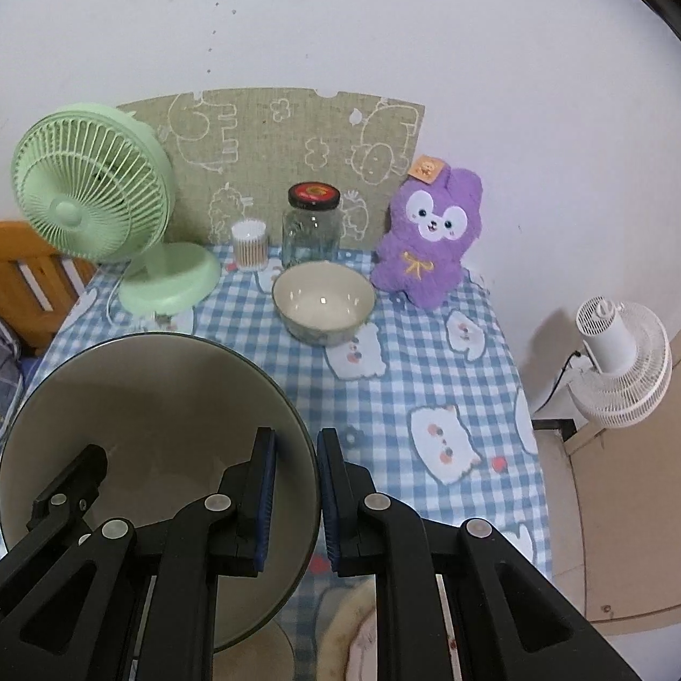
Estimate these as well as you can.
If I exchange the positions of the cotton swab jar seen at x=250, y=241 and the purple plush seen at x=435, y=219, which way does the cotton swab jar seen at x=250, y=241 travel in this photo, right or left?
right
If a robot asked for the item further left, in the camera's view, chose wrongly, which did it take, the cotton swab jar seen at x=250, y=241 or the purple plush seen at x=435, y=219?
the purple plush
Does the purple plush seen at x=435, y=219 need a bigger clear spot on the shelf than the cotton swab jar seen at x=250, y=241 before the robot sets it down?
yes
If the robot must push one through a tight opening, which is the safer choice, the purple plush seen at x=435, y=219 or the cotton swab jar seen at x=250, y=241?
the cotton swab jar
